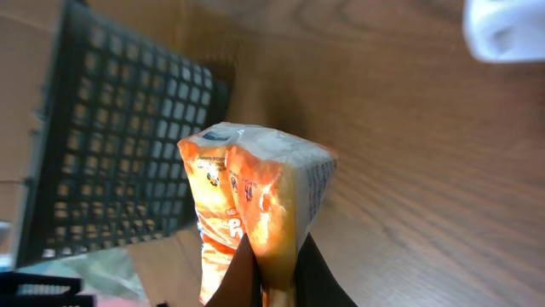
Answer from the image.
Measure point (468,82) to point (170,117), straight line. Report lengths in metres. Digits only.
0.406
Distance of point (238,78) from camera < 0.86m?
Yes.
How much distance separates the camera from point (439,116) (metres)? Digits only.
0.259
